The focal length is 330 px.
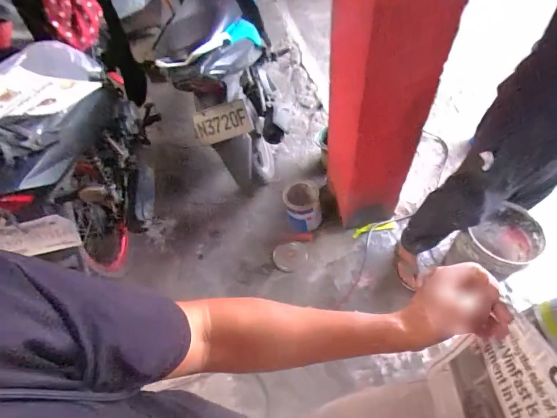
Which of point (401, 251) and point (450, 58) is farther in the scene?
point (450, 58)

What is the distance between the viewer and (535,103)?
826 millimetres

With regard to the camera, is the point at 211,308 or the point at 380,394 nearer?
the point at 211,308

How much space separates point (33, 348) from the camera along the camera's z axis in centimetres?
20.8

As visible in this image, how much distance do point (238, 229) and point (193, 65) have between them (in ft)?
2.55

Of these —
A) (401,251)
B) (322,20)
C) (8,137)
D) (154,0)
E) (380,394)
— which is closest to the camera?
(380,394)

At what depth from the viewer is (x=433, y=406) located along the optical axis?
0.50 m

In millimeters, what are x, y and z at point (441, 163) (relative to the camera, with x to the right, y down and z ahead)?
(892, -246, 1735)

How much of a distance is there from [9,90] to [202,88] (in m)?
0.55

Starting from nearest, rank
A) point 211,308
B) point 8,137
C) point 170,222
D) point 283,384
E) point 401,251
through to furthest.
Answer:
point 211,308 < point 8,137 < point 283,384 < point 401,251 < point 170,222

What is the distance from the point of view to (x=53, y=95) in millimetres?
1015

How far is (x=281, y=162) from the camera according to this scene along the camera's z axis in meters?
1.82

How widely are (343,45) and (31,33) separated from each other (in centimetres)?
140.3

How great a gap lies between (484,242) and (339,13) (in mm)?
1125

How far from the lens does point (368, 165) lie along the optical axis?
1.50m

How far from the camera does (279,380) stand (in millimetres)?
1255

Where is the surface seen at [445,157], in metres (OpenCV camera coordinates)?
(0.913, -0.282, 1.726)

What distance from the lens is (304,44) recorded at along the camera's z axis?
221.8cm

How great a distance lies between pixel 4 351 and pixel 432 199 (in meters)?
1.21

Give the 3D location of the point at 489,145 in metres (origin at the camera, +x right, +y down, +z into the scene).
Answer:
(0.651, -0.196, 0.965)

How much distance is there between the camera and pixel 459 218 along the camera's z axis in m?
1.16

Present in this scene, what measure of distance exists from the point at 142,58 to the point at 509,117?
215.3cm
